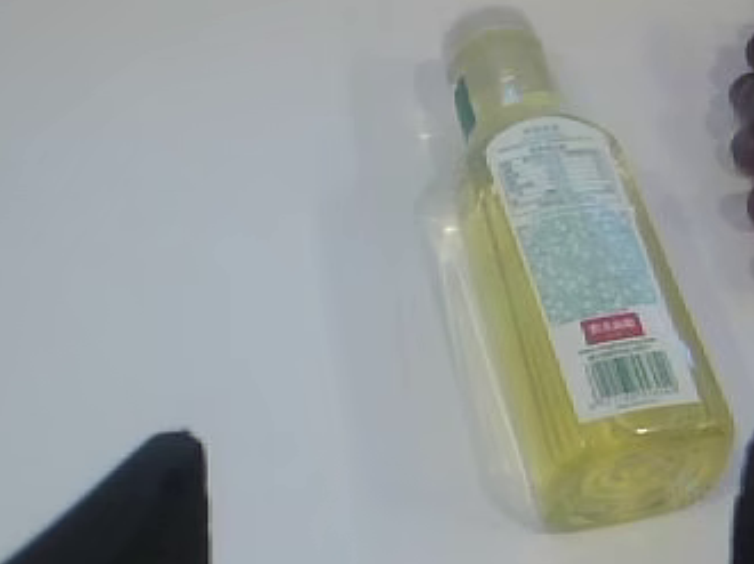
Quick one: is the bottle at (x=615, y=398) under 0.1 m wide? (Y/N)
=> Y.
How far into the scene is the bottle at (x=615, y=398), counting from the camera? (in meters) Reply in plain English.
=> I'd say 0.326 m.
